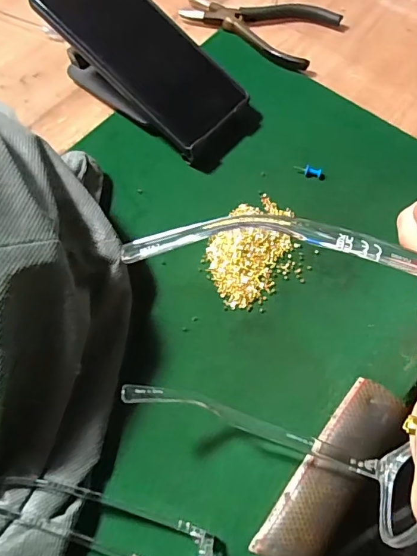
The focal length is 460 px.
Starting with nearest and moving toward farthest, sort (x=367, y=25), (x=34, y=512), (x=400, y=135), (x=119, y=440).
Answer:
(x=34, y=512) → (x=119, y=440) → (x=400, y=135) → (x=367, y=25)

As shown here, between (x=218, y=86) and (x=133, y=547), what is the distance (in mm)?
317

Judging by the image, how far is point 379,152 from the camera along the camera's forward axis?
36.0cm

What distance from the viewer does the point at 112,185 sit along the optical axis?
0.365 meters

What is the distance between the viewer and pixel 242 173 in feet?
1.186

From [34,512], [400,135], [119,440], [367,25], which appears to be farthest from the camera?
[367,25]

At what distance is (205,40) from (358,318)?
0.298 meters

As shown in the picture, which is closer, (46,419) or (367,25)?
(46,419)

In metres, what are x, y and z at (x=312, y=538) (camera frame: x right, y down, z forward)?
(0.060, 0.144, 0.257)

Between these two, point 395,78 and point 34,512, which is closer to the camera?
point 34,512

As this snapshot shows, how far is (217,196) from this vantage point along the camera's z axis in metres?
0.354

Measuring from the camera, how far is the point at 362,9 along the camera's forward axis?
424 millimetres

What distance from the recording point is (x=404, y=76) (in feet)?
1.283

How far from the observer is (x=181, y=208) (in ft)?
1.165

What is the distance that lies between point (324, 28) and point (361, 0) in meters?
0.058

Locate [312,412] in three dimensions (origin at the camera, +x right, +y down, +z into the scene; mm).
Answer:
(68, 84, 286)

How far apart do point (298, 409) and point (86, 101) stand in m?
0.306

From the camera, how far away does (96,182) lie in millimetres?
353

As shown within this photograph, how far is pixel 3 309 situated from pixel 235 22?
0.333 meters

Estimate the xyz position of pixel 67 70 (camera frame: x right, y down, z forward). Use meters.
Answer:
(-0.117, -0.180, 0.409)

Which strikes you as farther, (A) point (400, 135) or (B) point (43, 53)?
(B) point (43, 53)

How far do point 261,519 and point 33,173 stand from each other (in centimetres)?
23.6

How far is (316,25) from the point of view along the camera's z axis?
16.46 inches
